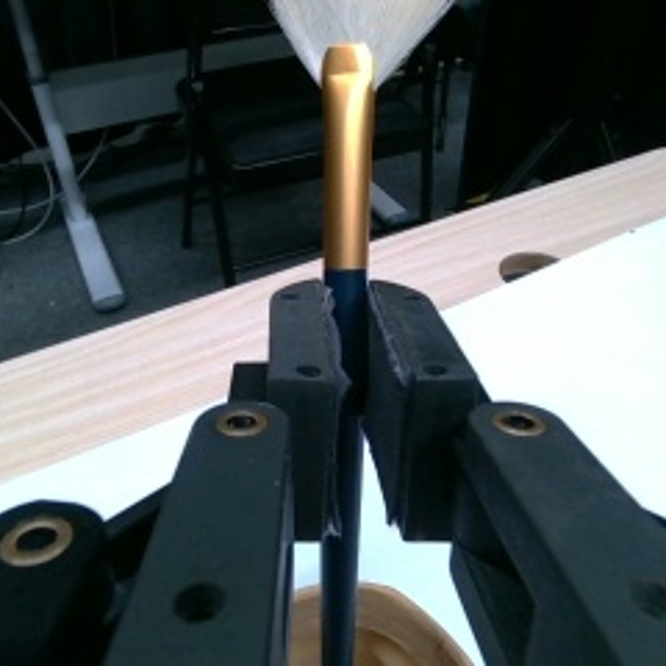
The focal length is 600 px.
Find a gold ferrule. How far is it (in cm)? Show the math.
Location: (348, 67)
Opposite edges: (348, 45), (348, 267)
Size in pixels = 267 − 45 = 222 px
Real size ≈ 3.5 cm
Distance = focal length × real size ÷ size in pixels = 600 × 3.5 ÷ 222 = 9.5 cm
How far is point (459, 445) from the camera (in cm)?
8.0
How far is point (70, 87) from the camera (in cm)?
129.9
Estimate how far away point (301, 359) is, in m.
0.084
